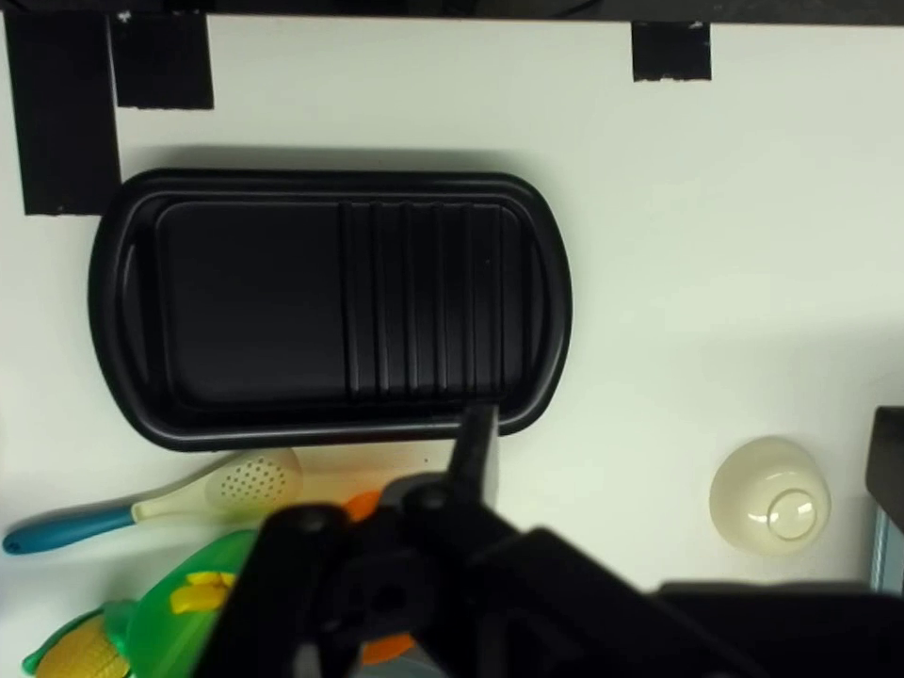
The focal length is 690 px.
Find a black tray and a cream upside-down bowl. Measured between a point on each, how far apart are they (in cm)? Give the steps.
Black tray: pixel (251, 301), depth ≈ 39.6 cm
Cream upside-down bowl: pixel (770, 493), depth ≈ 44.4 cm
Offset across the image ≈ 33.5 cm
Depth offset = 44.4 − 39.6 = 4.8 cm
Straight-line distance = √(offset across the image² + depth offset²) = √(33.5² + 4.8²) = 33.8 cm
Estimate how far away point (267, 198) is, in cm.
38.7
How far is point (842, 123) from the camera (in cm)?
44.1
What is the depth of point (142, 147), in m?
0.38
